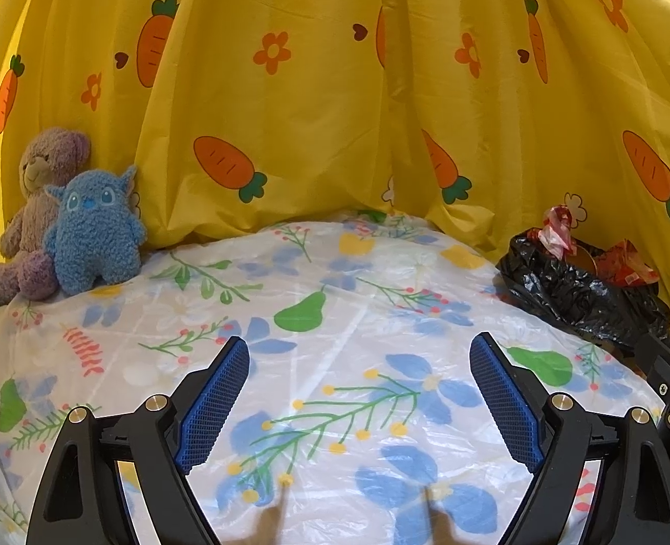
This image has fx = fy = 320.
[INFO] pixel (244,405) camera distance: 25.0 cm
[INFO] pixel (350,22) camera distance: 39.3 cm
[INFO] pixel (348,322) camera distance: 36.5 cm
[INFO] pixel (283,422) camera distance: 23.5 cm
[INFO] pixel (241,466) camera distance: 19.3 cm
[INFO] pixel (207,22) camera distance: 39.1 cm
